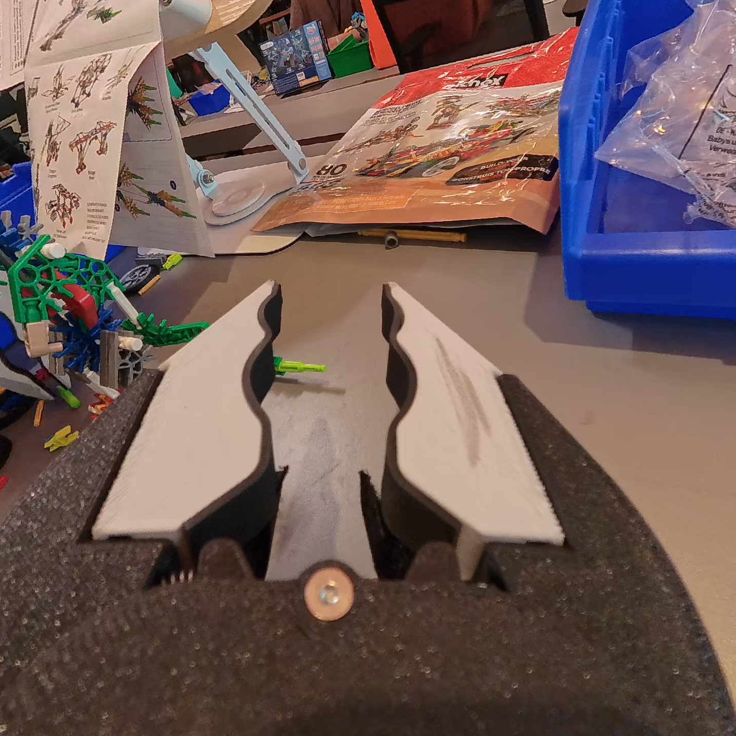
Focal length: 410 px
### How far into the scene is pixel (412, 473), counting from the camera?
7.4 cm

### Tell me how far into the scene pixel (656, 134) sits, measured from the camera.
18.8 cm

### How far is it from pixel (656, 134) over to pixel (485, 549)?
21.0 cm

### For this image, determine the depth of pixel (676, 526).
15.0 cm

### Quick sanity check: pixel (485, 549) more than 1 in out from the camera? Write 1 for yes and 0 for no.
1

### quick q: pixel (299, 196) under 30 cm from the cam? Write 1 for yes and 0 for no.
0

